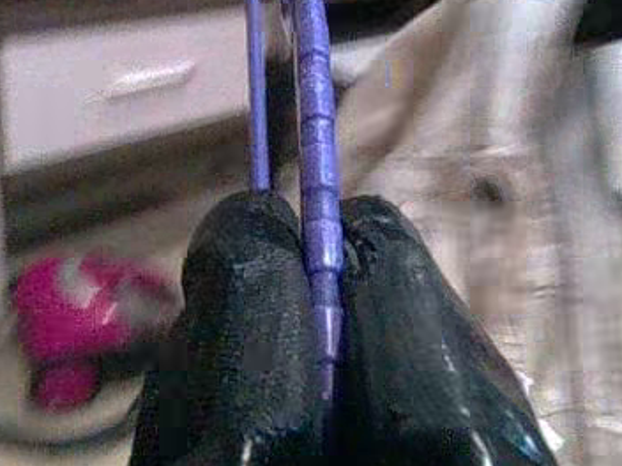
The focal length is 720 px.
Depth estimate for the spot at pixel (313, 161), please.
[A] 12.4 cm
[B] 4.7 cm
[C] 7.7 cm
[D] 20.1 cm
[C] 7.7 cm
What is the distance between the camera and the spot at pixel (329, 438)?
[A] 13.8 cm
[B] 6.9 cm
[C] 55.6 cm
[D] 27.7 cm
[B] 6.9 cm
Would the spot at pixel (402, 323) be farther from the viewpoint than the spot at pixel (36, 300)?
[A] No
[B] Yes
[A] No
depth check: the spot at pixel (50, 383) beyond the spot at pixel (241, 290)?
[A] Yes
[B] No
[A] Yes
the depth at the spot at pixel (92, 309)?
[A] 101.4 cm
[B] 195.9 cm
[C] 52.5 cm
[A] 101.4 cm
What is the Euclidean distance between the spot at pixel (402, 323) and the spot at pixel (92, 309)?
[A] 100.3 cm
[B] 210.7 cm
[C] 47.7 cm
[A] 100.3 cm
